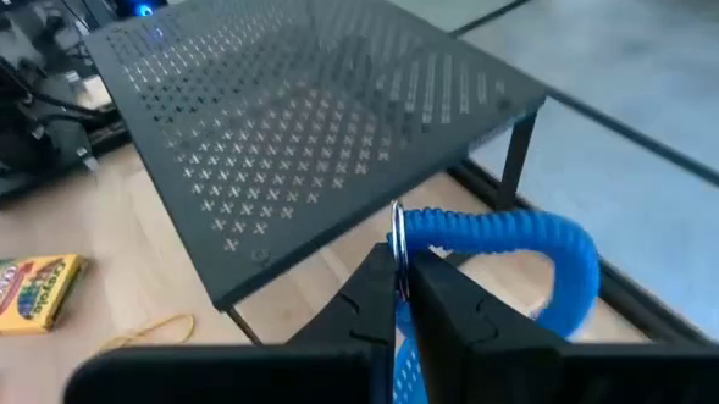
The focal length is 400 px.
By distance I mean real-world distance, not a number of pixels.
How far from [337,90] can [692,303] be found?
4.475 ft

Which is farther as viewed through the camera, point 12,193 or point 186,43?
point 12,193

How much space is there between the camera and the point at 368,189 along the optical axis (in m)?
0.209

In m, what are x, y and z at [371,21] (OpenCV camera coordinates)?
(0.010, -0.148, 0.322)

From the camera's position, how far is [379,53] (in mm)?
291

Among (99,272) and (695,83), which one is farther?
(695,83)

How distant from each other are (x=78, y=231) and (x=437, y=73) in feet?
1.283

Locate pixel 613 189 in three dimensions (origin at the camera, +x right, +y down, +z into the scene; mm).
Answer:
(918, -44, 1408)

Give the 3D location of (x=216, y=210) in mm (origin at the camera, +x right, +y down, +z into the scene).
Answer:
(-75, 4, 211)

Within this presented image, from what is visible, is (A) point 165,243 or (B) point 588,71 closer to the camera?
(A) point 165,243

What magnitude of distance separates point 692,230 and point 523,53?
1127 millimetres

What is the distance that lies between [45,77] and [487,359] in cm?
64.0

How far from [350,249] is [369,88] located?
6.24 inches

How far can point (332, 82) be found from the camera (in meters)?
0.273

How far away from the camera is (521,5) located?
89.27 inches

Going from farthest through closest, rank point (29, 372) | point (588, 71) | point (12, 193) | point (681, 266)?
point (588, 71) > point (681, 266) > point (12, 193) > point (29, 372)

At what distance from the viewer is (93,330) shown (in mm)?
343

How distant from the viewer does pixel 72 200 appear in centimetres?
44.0

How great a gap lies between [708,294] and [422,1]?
2056 mm

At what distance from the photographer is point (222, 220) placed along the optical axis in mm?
207

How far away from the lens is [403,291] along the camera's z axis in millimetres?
101

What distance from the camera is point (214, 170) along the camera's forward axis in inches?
9.06

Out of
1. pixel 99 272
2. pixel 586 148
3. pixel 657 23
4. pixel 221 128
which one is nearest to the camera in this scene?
pixel 221 128
